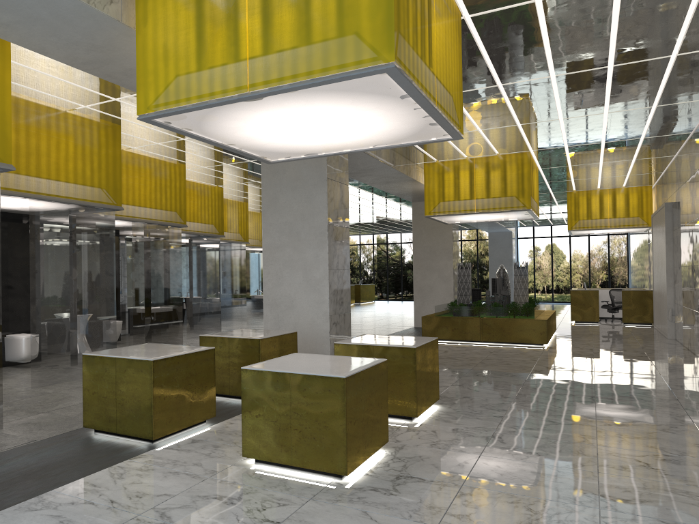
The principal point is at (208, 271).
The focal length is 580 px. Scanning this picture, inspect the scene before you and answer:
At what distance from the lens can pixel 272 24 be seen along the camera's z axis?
600 centimetres

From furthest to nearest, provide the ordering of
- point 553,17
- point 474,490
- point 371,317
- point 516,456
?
1. point 371,317
2. point 553,17
3. point 516,456
4. point 474,490

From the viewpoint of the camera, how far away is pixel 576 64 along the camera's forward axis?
10240 millimetres

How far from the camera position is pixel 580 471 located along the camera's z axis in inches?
257

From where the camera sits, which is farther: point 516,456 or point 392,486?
point 516,456

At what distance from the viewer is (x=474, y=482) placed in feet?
20.4

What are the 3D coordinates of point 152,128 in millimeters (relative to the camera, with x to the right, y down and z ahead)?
(-1359, -3527, 14435)

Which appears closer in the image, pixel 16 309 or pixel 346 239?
pixel 346 239

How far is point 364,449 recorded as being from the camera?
666 cm

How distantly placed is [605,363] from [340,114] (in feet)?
38.8

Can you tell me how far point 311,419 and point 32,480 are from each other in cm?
315

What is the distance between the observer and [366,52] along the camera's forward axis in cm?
546

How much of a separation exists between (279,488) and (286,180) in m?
8.40

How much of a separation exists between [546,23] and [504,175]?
1019 cm

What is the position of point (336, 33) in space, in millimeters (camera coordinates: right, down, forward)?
(1252, -2294, 5617)

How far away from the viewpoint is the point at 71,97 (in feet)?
38.8

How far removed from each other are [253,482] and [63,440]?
3020mm

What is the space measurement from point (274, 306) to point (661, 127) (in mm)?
10978

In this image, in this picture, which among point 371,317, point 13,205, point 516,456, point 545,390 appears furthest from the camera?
point 371,317

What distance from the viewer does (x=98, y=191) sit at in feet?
43.7

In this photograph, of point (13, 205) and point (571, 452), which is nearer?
point (571, 452)

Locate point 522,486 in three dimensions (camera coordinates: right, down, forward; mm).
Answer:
(3274, 2254, 6078)

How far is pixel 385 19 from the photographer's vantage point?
5361 millimetres
